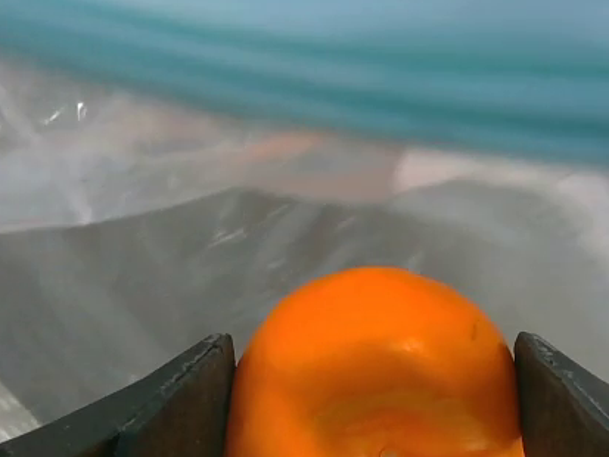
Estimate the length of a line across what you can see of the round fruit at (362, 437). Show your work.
Real size: about 6.8 cm
Edge pixels: (225, 454), (516, 418)
Size in the image = sqrt((516 - 225)^2 + (454 - 418)^2) = 293 px
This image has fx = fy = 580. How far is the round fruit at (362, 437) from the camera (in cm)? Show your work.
Distance from the camera = focal length * real size / size in the image = 580 * 6.8 / 293 = 13.5 cm
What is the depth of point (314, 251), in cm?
24.8
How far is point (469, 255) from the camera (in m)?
0.261
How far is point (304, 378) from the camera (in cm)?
12.7
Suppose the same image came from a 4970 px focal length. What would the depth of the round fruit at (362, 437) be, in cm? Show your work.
Distance from the camera = focal length * real size / size in the image = 4970 * 6.8 / 293 = 115.3 cm
